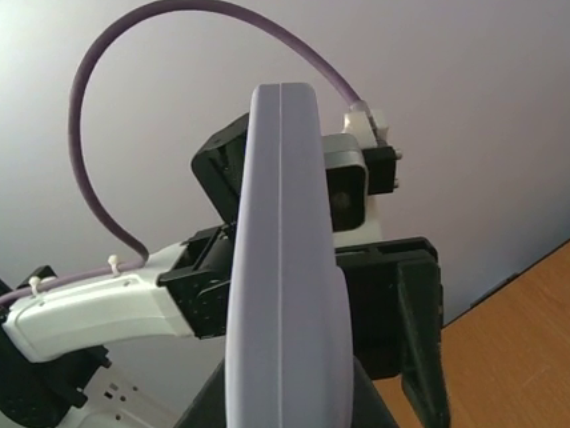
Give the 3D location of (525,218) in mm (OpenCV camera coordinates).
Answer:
(364, 6, 786)

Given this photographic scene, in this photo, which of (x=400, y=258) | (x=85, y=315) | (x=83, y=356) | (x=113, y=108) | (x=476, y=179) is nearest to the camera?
(x=400, y=258)

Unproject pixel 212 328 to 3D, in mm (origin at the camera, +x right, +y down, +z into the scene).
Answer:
(-52, 82, 376)

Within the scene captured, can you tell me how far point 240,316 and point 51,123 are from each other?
734 millimetres

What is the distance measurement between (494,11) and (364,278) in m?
0.574

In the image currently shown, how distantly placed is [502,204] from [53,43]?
67.2cm

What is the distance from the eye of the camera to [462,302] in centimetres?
83.5

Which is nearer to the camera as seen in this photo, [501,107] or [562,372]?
[562,372]

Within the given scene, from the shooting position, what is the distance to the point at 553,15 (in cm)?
68.2

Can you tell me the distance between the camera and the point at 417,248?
0.871 feet

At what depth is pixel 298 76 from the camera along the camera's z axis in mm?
697

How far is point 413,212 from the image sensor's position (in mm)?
779

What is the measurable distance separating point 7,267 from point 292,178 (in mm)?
829

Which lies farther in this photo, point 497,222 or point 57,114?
point 497,222

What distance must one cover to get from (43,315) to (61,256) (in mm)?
381

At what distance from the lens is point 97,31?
2.198 feet

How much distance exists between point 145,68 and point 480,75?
17.89 inches

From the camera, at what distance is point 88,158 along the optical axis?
2.393ft

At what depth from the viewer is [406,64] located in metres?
0.701

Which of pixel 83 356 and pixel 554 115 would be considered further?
pixel 554 115

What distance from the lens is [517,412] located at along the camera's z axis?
57.1 centimetres

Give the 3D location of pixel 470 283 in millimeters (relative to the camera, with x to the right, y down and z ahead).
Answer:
(293, 109, 823)

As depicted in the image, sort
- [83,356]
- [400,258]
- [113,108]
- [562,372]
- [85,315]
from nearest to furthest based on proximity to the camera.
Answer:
[400,258] → [85,315] → [83,356] → [562,372] → [113,108]
